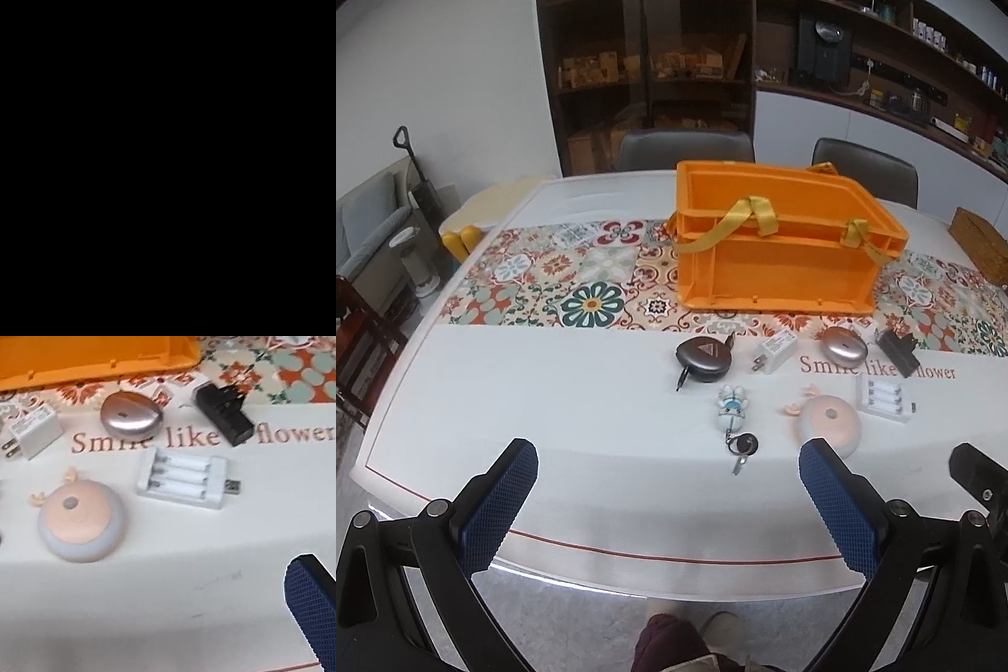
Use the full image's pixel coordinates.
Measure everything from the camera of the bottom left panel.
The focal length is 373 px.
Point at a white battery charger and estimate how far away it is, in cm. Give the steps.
Location: (184, 478)
Endpoints: (141, 471), (226, 484)
Size in the image = sqrt((226 - 141)**2 + (484 - 471)**2) = 86 px
Physical size ~ 7.5 cm
Distance = focal length * physical size / size in the image = 373 * 7.5 / 86 = 32.5 cm
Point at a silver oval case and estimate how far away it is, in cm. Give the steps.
Location: (131, 413)
Endpoints: (99, 412), (162, 420)
Size in the image = sqrt((162 - 99)**2 + (420 - 412)**2) = 64 px
Physical size ~ 6.2 cm
Distance = focal length * physical size / size in the image = 373 * 6.2 / 64 = 36.1 cm
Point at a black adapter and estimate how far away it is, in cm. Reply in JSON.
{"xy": [223, 411], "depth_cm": 35.0}
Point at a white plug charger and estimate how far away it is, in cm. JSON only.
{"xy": [33, 435], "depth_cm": 34.5}
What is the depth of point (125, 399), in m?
0.358
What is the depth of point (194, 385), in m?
0.405
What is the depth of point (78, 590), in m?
0.284
